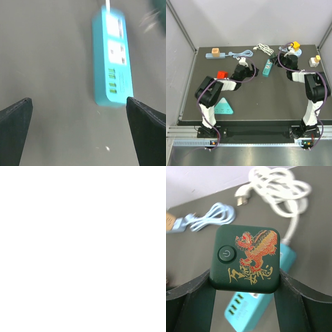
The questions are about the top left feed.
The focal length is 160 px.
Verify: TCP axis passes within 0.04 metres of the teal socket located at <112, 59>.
No.

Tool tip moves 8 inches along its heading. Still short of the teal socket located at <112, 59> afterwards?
No.

